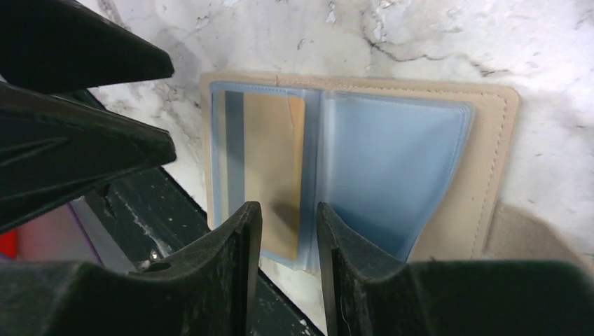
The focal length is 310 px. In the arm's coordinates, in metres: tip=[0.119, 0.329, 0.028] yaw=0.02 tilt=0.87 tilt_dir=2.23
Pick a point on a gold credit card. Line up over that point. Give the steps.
Gold credit card: at (270, 161)
Where the gripper would land: (298, 203)
Offset right in the image ≈ -0.017 m
Offset up in the image ≈ 0.021 m
Image right, in the arm's axes = (cos(yaw), sin(yaw)) = (cos(0.02), sin(0.02)) = (1.000, 0.020)
Image up, in the arm's axes = (-sin(yaw), cos(yaw)) = (-0.020, 1.000)
Move = offset right * image right + offset up * image up = -0.017 * (1.000, 0.020) + 0.021 * (-0.020, 1.000) = (-0.017, 0.021) m
Goal = tip + move = (0.119, 0.329) + (-0.017, 0.021) = (0.102, 0.350) m
Distance to move = sqrt((-0.017)^2 + 0.021^2) = 0.027 m
Lined up to begin with (within 0.02 m)? 0.027 >= 0.02, so no
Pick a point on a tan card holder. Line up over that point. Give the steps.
Tan card holder: at (494, 161)
Where the gripper would land: (298, 203)
Offset right in the image ≈ 0.082 m
Offset up in the image ≈ 0.029 m
Image right, in the arm's axes = (cos(yaw), sin(yaw)) = (cos(0.02), sin(0.02)) = (1.000, 0.020)
Image up, in the arm's axes = (-sin(yaw), cos(yaw)) = (-0.020, 1.000)
Move = offset right * image right + offset up * image up = 0.082 * (1.000, 0.020) + 0.029 * (-0.020, 1.000) = (0.081, 0.031) m
Goal = tip + move = (0.119, 0.329) + (0.081, 0.031) = (0.200, 0.360) m
Distance to move = sqrt(0.081^2 + 0.031^2) = 0.087 m
Lined up to begin with (within 0.02 m)? 0.087 >= 0.02, so no
